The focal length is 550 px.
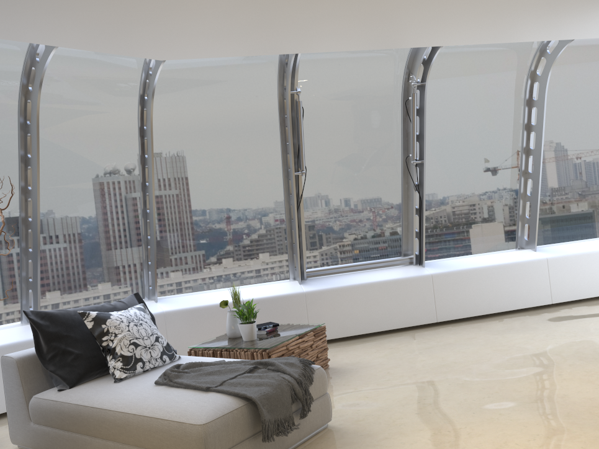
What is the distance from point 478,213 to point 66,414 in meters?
5.30

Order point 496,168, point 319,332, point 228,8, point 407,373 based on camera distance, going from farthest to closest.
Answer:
point 496,168 > point 319,332 > point 407,373 > point 228,8

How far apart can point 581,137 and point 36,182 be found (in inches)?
251

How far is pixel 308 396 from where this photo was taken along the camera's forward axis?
11.4 feet

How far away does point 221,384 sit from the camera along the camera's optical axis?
10.9 ft

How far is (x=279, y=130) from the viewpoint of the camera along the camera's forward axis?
20.3 ft

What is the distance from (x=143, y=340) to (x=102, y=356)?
31cm

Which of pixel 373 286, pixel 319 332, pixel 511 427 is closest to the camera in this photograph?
pixel 511 427

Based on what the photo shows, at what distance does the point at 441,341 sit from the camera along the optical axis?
5.73 metres

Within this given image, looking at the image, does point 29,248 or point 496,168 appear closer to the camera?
point 29,248

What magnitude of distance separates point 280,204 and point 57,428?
11.4 ft

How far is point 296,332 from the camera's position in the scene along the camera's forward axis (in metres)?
4.95

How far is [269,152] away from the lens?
6.23m

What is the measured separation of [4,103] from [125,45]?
1.47 m

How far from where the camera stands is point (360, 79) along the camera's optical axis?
617cm

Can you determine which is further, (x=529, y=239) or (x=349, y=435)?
(x=529, y=239)

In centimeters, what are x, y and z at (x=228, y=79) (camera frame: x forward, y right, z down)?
(583, -75, -153)

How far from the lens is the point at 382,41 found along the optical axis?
4.86m

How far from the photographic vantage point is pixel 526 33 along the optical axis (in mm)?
5092

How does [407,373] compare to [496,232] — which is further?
[496,232]

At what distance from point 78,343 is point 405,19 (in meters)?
3.48

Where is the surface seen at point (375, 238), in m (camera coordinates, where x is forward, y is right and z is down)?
(6.79, 0.94, 0.17)

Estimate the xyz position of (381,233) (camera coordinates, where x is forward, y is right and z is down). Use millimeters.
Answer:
(6783, 1012, 111)
